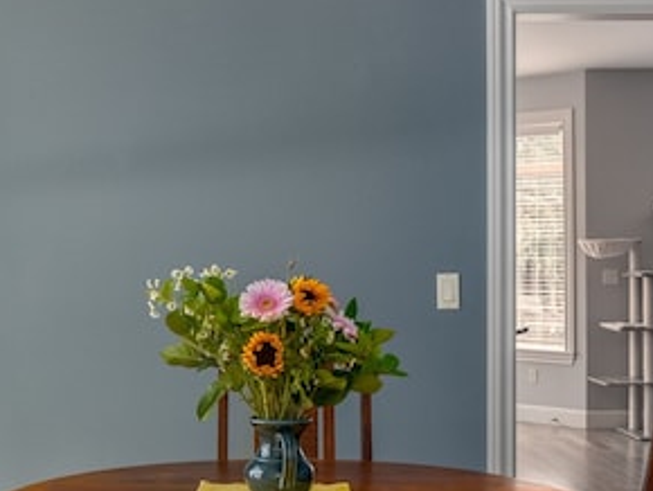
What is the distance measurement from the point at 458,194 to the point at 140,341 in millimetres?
1125

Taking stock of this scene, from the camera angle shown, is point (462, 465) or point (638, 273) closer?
point (462, 465)

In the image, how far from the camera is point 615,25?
20.0ft

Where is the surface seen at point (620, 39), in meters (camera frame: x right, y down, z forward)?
(1.83, -1.29, 6.54)

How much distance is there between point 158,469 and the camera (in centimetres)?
228

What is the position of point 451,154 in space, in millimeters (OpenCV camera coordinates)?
(399, -292, 3307)

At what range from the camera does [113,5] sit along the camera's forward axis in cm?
326

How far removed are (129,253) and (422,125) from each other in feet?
3.37

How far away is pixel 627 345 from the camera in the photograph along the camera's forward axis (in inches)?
299

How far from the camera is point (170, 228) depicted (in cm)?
325

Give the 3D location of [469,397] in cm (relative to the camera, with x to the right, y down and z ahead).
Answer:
(46, 49, 329)

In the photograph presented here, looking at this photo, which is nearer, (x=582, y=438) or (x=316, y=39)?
(x=316, y=39)

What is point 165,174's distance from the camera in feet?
10.7

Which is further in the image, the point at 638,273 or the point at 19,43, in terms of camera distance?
the point at 638,273

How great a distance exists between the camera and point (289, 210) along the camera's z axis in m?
3.27

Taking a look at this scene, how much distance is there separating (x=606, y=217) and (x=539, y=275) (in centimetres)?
67

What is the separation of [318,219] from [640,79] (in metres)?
5.08

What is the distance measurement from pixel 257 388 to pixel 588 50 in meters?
5.62

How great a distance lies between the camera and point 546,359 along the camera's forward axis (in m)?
7.79

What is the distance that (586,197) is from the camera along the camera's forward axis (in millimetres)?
7627

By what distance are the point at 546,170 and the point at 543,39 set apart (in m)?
1.49
